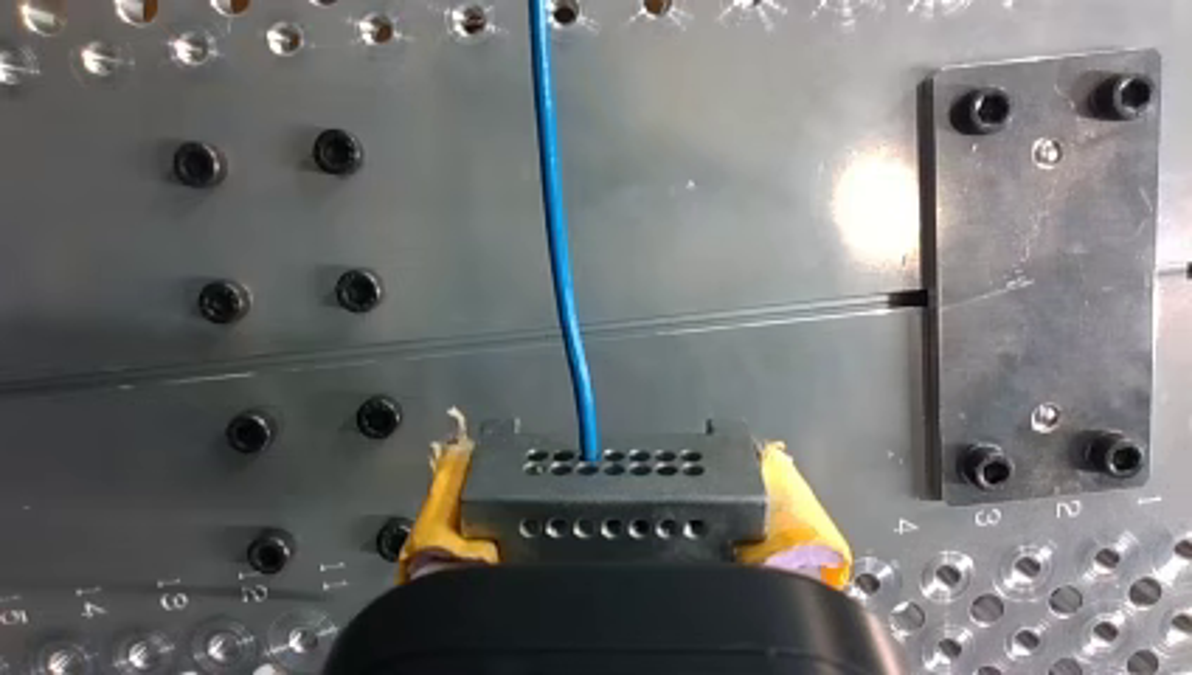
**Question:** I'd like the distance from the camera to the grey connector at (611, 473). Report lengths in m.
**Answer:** 0.118 metres

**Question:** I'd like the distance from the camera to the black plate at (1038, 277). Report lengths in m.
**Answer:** 0.192 metres

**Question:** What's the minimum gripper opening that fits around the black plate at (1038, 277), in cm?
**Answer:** 5.1 centimetres

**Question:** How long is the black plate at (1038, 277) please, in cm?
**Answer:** 10.0 centimetres

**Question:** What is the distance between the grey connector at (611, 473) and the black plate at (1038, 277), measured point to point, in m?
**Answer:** 0.127 metres

